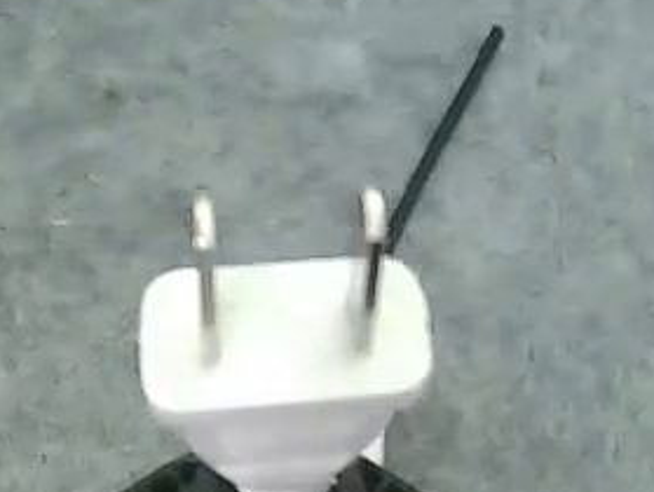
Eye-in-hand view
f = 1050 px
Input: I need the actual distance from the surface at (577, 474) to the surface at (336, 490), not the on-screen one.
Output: 19.8 centimeters.
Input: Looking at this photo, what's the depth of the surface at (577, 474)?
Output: 29.6 centimeters.
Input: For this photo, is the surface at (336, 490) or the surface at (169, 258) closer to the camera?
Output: The surface at (336, 490).
